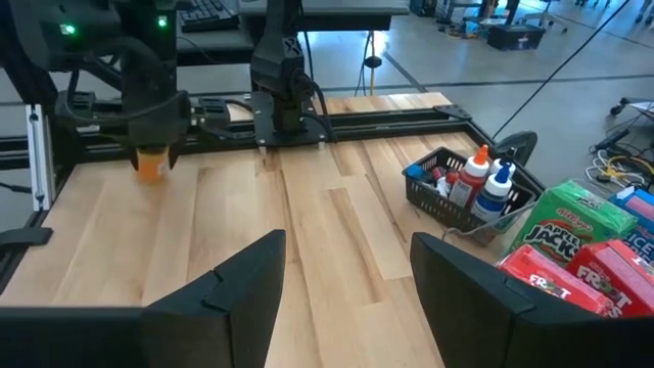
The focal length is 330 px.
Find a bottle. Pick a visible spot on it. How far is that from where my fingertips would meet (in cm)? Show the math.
Where the fingertips would meet: at (357, 242), depth ≈ 10.9 cm
Bottle: at (468, 183), depth ≈ 44.1 cm
Ahead = object depth − fingertip depth = 44.1 − 10.9 = 33.2 cm
Right of the fingertips ≈ 18.1 cm
Down from the fingertips ≈ -2.2 cm
Straight-line distance = √(ahead² + right² + down²) = √(33.2² + 18.1² + (-2.2)²) = 37.9 cm
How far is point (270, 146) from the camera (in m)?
0.583
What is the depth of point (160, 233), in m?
0.442
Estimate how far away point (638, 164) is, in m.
2.195
